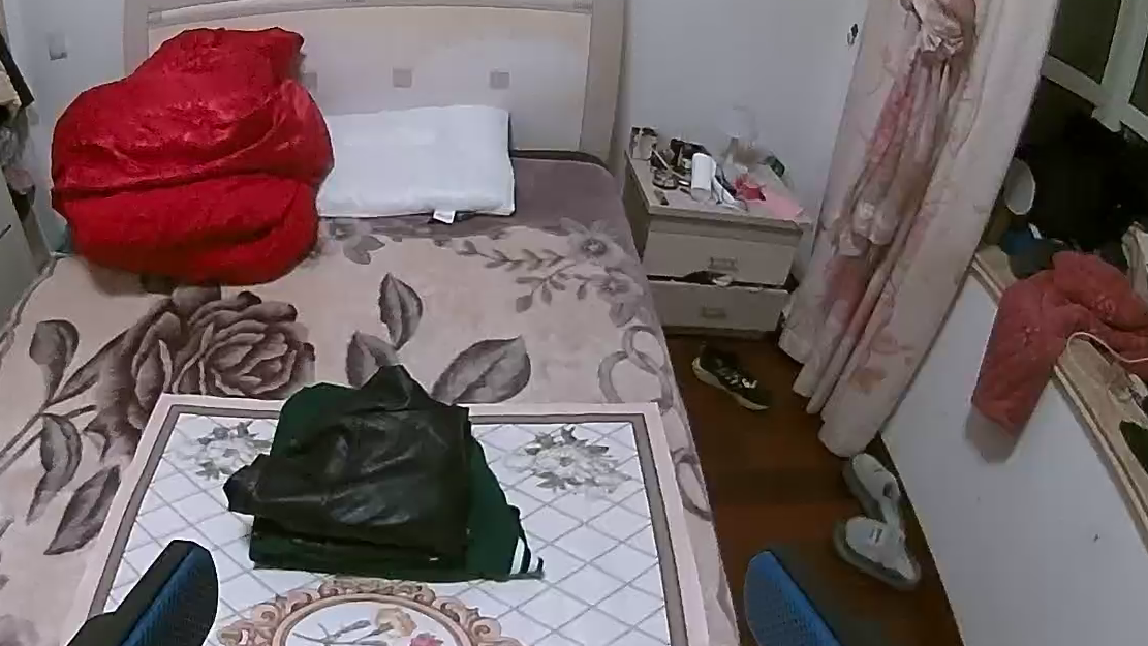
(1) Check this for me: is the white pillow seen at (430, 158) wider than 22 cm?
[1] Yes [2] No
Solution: [1]
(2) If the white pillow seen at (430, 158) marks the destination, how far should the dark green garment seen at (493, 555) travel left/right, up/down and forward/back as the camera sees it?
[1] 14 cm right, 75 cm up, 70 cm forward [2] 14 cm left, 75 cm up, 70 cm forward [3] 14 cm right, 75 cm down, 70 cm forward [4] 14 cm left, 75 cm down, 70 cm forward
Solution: [2]
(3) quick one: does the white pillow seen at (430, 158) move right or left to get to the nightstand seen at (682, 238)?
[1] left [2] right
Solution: [2]
